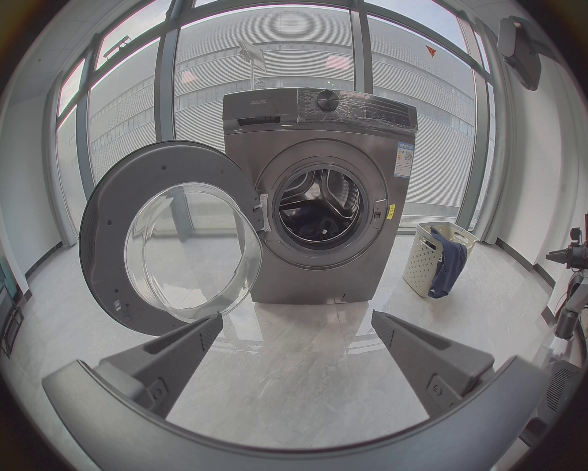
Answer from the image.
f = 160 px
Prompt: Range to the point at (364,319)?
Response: Looks like 639 millimeters.

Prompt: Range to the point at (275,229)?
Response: Looks like 538 millimeters.

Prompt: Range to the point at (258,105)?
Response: Looks like 346 millimeters.

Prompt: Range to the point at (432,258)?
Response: Looks like 615 millimeters.

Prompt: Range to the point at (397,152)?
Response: Looks like 399 millimeters.

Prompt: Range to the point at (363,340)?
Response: Looks like 548 millimeters.

